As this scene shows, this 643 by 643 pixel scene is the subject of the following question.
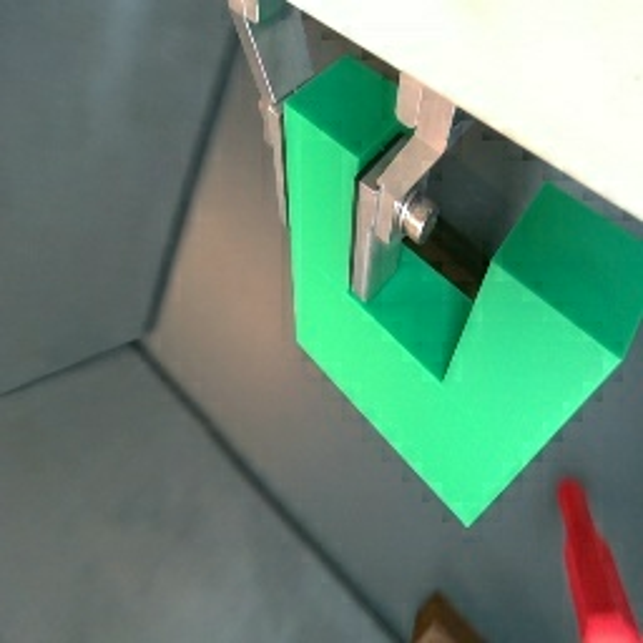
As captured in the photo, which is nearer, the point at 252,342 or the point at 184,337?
the point at 252,342

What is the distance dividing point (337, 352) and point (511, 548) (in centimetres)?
20.7

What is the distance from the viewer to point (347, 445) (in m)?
0.32

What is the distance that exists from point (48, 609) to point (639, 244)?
415 mm

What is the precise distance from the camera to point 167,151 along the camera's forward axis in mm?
314

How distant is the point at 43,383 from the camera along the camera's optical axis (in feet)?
1.24

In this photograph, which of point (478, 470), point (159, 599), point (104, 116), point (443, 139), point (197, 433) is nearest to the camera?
point (443, 139)

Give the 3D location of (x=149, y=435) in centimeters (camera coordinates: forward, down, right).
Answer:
(36.5, 8.1, -15.4)

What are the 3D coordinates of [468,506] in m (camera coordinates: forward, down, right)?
(0.147, 0.052, 0.058)

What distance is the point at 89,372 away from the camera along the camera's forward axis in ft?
1.25

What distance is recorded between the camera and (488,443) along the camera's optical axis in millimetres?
120

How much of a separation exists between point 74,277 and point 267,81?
293mm

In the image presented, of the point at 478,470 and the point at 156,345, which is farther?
the point at 156,345

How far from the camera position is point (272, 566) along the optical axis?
1.103ft

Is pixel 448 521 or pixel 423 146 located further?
pixel 448 521

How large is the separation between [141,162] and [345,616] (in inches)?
12.89

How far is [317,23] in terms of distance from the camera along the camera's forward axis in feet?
0.89

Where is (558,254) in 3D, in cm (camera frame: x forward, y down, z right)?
(9.0, -1.1, 5.6)

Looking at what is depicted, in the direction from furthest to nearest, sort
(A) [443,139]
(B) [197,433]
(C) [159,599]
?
(B) [197,433] → (C) [159,599] → (A) [443,139]

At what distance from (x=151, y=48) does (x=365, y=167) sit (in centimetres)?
24.3

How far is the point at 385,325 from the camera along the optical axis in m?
0.14

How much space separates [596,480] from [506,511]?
0.06 m

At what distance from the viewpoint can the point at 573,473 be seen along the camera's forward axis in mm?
255
